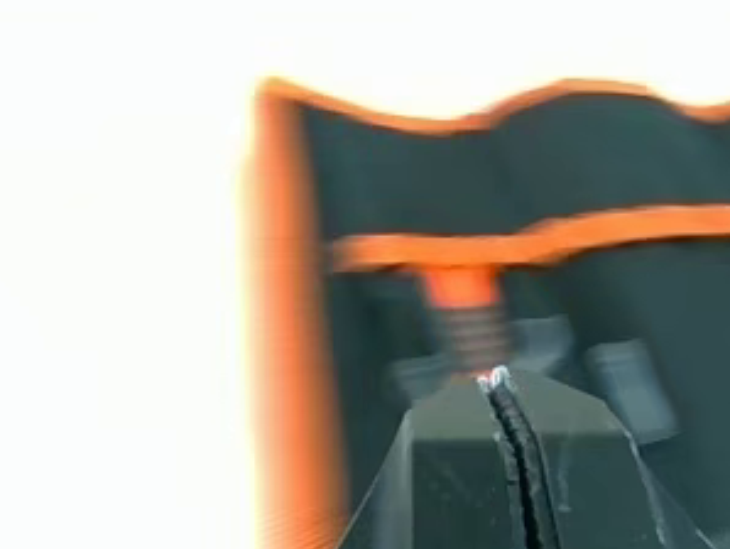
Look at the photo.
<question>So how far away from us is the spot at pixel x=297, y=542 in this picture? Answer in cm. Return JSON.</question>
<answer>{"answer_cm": 16.4}</answer>
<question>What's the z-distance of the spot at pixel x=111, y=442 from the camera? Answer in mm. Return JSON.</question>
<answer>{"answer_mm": 181}</answer>
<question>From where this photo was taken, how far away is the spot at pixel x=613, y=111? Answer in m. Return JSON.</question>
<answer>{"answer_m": 0.281}</answer>
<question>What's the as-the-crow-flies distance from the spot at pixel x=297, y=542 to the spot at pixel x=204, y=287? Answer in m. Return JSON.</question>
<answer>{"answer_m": 0.068}</answer>
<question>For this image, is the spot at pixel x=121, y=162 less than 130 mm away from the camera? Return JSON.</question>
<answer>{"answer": false}</answer>
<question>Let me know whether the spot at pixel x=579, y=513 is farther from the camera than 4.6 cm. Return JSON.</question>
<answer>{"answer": true}</answer>
